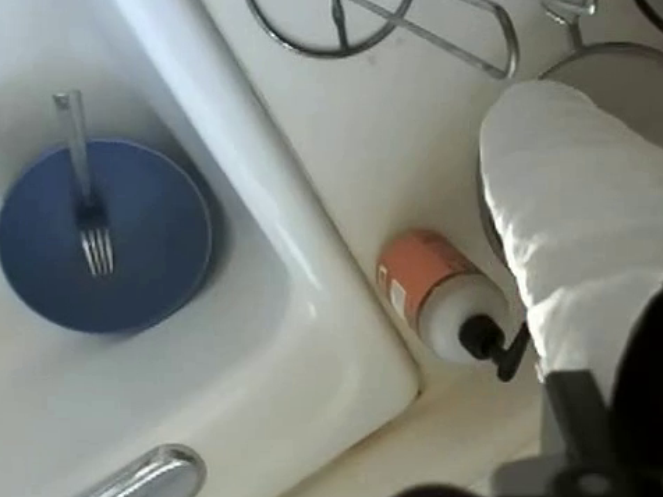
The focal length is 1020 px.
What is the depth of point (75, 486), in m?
0.821
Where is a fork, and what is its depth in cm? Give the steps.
Position in the image: (91, 215)
Endpoints: (64, 93), (103, 278)
Apparent size = sqrt((103 - 64)**2 + (278 - 93)**2) = 189 px
Actual size ~ 16.0 cm
Distance from the camera = focal length * actual size / apparent size = 1020 * 16.0 / 189 = 86.3 cm
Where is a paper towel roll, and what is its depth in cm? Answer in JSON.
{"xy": [635, 273], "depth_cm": 16.8}
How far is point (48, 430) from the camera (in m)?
0.883
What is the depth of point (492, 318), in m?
0.709
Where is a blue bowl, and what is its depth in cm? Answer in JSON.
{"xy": [153, 196], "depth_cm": 85.4}
